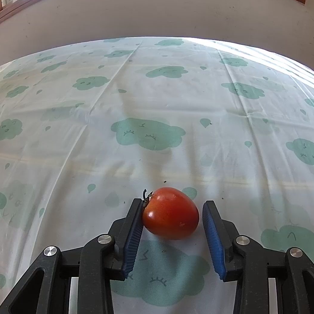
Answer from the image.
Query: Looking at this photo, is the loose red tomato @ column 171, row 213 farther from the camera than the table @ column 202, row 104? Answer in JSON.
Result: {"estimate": false}
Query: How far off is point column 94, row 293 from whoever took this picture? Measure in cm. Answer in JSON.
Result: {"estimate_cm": 5}
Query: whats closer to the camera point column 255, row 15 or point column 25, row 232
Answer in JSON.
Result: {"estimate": "point column 25, row 232"}
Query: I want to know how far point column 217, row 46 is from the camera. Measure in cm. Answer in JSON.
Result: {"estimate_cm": 37}
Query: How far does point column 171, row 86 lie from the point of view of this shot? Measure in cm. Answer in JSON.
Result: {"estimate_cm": 24}
